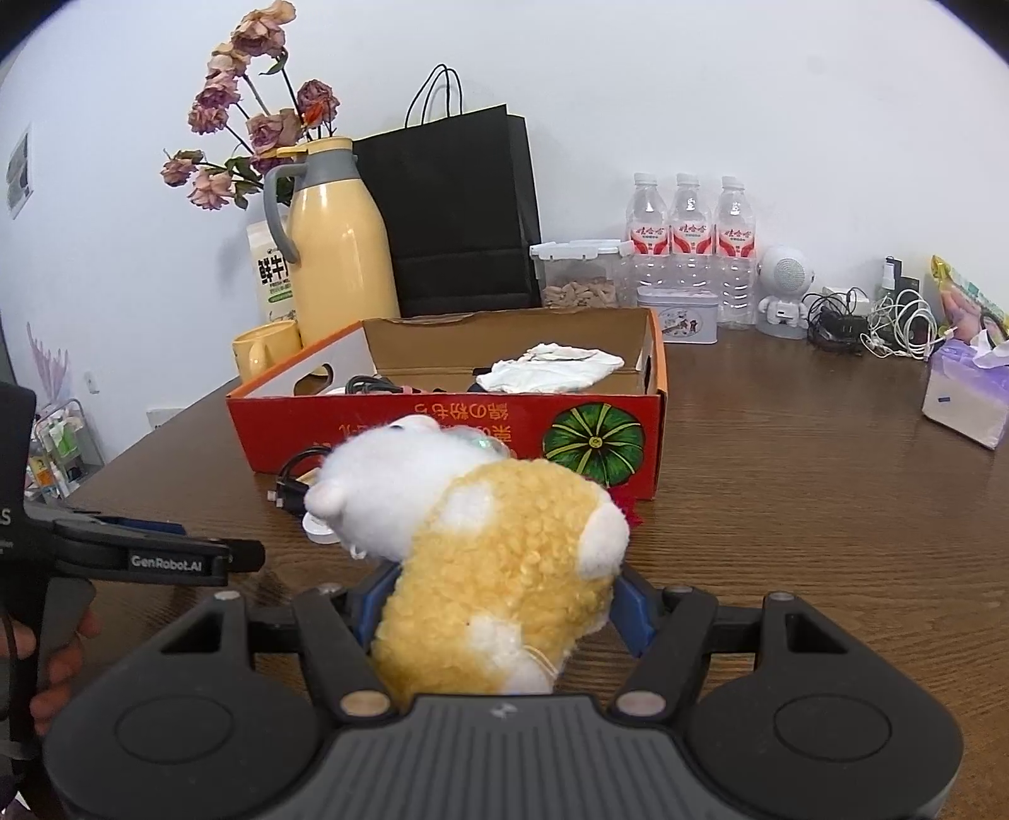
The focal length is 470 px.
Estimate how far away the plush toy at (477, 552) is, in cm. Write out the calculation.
True size: about 5.7 cm
Edges: (395, 588), (608, 496)
Apparent size = sqrt((608 - 395)^2 + (588 - 496)^2) = 232 px
Depth = focal length * true size / apparent size = 470 * 5.7 / 232 = 11.5 cm
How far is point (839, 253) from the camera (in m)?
0.541
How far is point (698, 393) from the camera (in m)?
0.422
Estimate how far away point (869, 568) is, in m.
0.198
